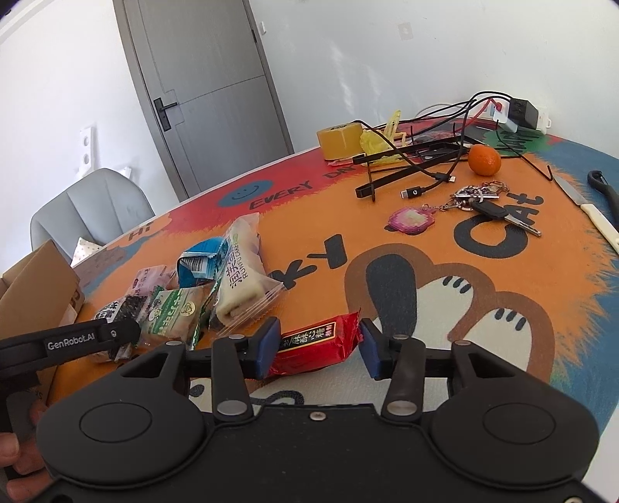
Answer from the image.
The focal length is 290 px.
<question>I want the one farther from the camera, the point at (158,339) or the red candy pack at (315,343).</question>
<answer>the point at (158,339)</answer>
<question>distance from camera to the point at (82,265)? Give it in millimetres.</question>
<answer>approx. 427 mm</answer>
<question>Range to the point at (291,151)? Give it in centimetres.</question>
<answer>approx. 193.3 cm</answer>
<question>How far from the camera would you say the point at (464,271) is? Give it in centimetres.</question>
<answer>approx. 18.5 cm</answer>
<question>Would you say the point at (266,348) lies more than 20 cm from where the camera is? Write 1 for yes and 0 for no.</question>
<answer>0</answer>
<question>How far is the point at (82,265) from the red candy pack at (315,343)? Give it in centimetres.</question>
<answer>approx. 55.6 cm</answer>
